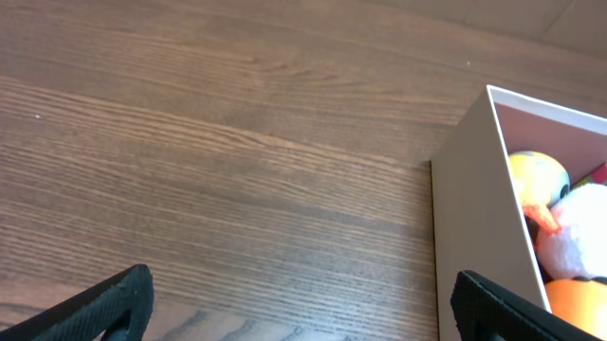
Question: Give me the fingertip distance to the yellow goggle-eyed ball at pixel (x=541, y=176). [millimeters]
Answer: 237 mm.

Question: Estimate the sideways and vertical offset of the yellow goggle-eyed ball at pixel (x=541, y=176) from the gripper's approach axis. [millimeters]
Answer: 186 mm right, then 36 mm down.

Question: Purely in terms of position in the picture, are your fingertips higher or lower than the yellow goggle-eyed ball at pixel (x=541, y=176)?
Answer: Lower.

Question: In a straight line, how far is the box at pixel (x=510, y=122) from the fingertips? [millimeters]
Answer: 247 mm.

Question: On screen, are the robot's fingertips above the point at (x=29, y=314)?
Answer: Yes.

